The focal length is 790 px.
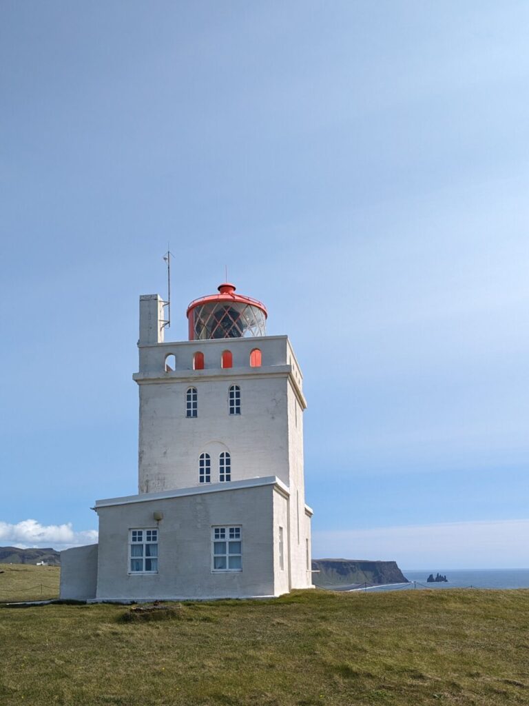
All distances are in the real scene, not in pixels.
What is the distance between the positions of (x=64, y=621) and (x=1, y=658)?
13.0ft

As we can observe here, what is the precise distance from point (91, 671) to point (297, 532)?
15.3 metres

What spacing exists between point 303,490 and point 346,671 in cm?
1797

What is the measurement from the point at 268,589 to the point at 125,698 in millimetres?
10418

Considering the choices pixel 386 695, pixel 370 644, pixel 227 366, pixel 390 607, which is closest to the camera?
pixel 386 695

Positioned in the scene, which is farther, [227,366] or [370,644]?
[227,366]

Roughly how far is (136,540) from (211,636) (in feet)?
25.5

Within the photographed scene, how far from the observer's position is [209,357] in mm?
28234

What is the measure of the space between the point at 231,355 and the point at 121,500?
22.9ft

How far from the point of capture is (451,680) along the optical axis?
532 inches

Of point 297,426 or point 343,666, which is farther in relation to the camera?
point 297,426

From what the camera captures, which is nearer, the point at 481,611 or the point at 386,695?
the point at 386,695

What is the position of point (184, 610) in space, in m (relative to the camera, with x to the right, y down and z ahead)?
(-1.98, 6.40, 19.55)

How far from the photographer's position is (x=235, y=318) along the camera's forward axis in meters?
29.8

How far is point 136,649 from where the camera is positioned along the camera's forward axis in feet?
51.3

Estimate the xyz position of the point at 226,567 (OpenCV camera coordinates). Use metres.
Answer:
(-1.10, 6.31, 23.08)

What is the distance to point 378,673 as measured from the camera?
45.5 feet

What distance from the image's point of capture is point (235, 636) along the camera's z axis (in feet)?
54.7

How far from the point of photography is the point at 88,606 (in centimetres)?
2234

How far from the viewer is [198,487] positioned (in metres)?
23.7

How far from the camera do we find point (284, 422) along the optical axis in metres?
27.5

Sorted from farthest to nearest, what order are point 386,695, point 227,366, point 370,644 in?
point 227,366 → point 370,644 → point 386,695

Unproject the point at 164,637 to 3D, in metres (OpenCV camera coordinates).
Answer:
(-2.13, 6.07, 16.77)
